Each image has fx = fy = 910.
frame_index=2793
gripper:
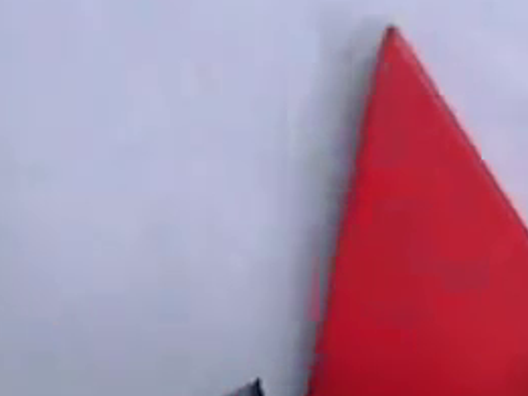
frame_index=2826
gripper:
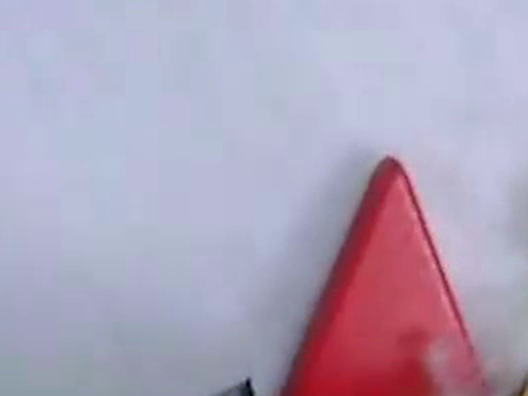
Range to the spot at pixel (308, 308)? 11.8 cm
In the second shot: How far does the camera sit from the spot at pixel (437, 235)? 11.4 cm
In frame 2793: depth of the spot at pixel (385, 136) 11.4 cm
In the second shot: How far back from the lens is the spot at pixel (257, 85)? 11.2 cm
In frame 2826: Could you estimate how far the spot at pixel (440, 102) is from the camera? 11.0 cm
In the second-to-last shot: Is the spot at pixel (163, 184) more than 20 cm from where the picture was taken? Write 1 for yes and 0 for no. 0
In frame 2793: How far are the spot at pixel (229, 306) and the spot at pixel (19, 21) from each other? 4.7 cm
